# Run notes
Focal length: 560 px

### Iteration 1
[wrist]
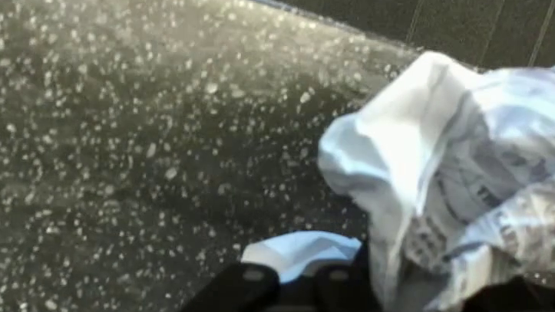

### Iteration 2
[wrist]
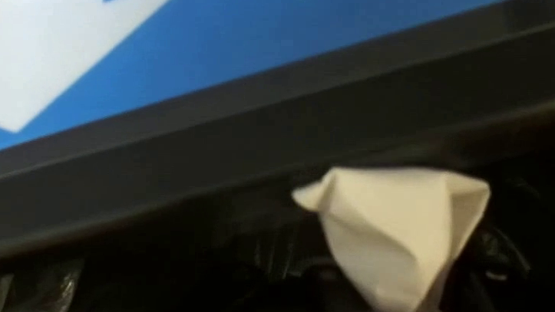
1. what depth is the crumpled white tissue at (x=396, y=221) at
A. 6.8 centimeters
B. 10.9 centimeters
B. 10.9 centimeters
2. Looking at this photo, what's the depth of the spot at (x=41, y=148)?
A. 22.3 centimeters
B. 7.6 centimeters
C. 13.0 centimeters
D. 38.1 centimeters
C. 13.0 centimeters
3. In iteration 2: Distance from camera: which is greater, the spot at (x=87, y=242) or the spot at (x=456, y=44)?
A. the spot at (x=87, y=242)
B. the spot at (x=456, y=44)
A. the spot at (x=87, y=242)
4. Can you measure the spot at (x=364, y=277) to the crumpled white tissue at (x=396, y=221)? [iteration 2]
1.5 centimeters
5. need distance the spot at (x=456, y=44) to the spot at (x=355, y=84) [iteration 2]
2.0 centimeters
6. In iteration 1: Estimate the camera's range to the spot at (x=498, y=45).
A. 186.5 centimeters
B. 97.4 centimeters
B. 97.4 centimeters
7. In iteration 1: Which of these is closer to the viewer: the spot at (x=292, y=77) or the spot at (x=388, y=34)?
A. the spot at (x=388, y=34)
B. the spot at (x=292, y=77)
B. the spot at (x=292, y=77)
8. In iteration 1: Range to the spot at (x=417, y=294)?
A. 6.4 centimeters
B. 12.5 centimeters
B. 12.5 centimeters
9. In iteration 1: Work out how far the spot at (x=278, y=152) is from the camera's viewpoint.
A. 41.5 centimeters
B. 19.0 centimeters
B. 19.0 centimeters
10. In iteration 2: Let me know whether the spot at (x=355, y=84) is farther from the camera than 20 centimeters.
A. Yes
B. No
B. No
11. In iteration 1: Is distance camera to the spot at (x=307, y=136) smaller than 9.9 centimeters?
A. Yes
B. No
B. No
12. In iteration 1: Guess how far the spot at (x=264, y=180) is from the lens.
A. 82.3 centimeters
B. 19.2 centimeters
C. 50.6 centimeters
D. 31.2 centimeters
B. 19.2 centimeters
